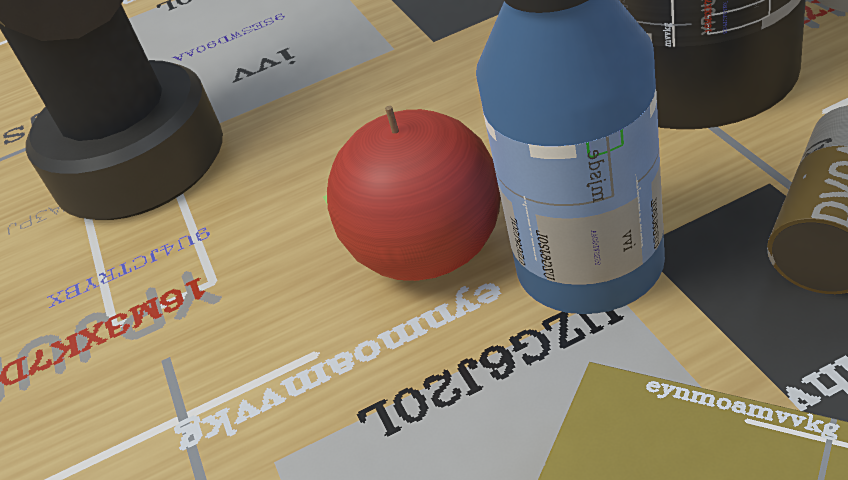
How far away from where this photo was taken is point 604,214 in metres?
0.29

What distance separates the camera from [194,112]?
1.362 ft

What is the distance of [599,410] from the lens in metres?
0.25

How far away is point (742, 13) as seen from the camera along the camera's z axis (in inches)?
13.57

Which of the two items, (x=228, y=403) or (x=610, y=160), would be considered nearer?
(x=610, y=160)

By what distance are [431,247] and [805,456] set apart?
0.14 m

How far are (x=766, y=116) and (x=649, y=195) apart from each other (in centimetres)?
11.0

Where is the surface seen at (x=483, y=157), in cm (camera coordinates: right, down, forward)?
(2.1, -2.9, 32.5)

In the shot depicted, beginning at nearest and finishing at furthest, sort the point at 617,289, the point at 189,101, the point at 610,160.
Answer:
the point at 610,160, the point at 617,289, the point at 189,101

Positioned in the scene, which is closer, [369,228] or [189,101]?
[369,228]

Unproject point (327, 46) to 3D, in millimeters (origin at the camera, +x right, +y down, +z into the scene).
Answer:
(-52, -103, 495)

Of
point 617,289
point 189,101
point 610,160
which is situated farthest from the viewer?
point 189,101

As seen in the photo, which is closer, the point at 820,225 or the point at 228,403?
the point at 820,225

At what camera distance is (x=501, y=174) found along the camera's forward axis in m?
0.30

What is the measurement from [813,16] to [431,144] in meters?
0.21

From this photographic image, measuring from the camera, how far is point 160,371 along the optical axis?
345mm

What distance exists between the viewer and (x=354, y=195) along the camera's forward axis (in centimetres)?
31.7

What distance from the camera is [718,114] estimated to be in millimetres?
374

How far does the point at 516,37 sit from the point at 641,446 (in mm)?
118

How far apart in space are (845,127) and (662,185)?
2.77 inches

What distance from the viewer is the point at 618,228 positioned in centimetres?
29.6

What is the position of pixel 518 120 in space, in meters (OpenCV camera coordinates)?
(0.028, -0.035, 0.271)

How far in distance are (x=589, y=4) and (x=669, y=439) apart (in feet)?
0.39
